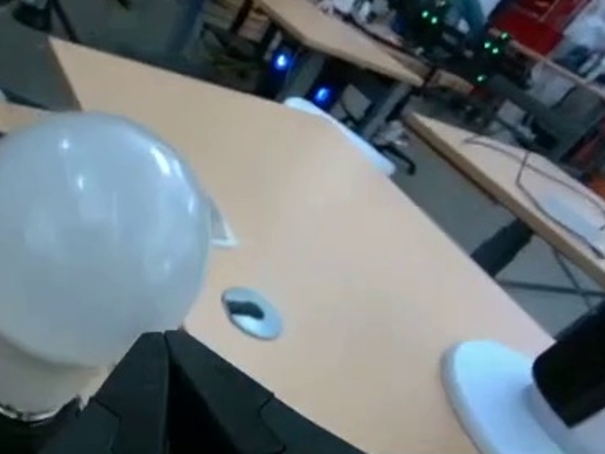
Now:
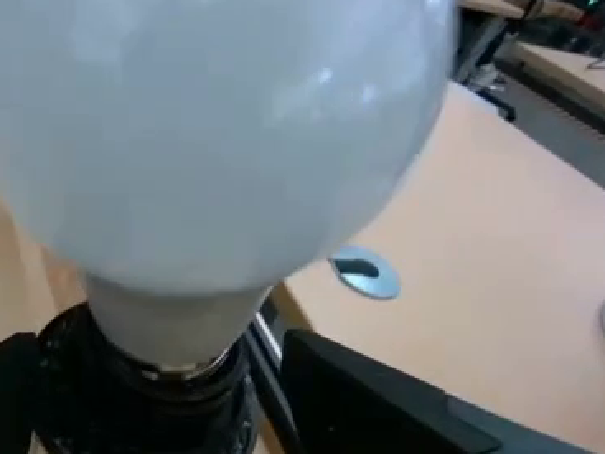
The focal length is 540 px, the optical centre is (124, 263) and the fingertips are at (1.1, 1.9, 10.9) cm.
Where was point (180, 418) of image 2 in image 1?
[21, 445]
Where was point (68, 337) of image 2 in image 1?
out of view
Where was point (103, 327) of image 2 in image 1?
out of view
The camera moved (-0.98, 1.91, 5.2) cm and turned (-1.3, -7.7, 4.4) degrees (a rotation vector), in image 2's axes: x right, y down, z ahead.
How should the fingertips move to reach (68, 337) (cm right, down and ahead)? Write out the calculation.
Same point in image 1: out of view, so can't triangulate
Estimated depth: about 10.9 cm
Right of the camera = (x - centre x) * depth / focal length = (68 - 124) * 10.9 / 540 = -1.1 cm
Down from the camera = (y - centre y) * depth / focal length = (337 - 263) * 10.9 / 540 = 1.5 cm
Offset = (right, down, depth) - fingertips = (-1.1, 1.5, 10.9) - (1.1, 1.9, 10.9) = (-2.2, -0.4, 0.0) cm
Between the fingers? maybe
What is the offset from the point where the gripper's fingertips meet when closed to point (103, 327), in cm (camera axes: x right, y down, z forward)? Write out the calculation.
Same point in image 1: out of view, so can't triangulate
Estimated depth: about 9.6 cm
Right of the camera = (x - centre x) * depth / focal length = (103 - 124) * 9.6 / 540 = -0.4 cm
Down from the camera = (y - centre y) * depth / focal length = (327 - 263) * 9.6 / 540 = 1.1 cm
Offset = (right, down, depth) - fingertips = (-0.4, 1.1, 9.6) - (1.1, 1.9, 10.9) = (-1.5, -0.8, -1.3) cm
Between the fingers? maybe
